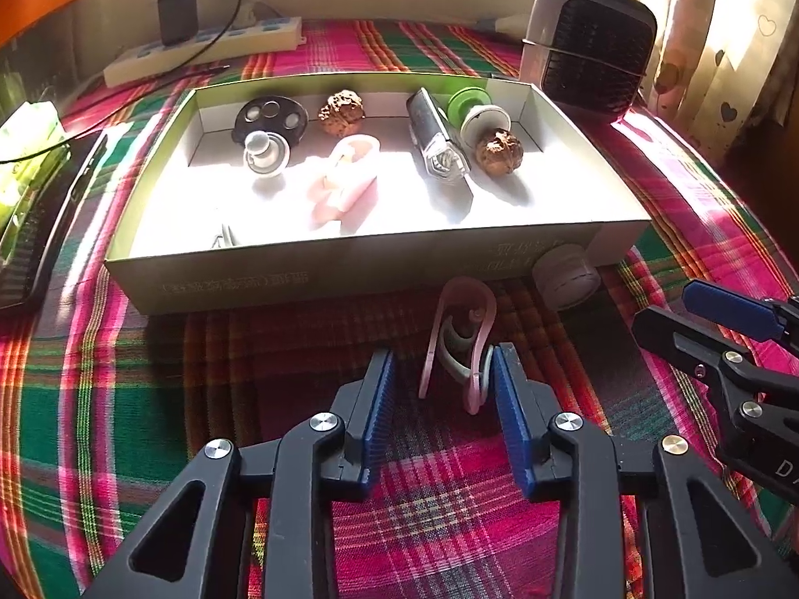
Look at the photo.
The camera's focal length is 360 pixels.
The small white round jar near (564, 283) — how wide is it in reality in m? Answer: Around 0.026 m
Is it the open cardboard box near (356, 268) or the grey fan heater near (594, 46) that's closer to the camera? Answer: The open cardboard box
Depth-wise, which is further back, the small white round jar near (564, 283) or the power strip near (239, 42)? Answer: The power strip
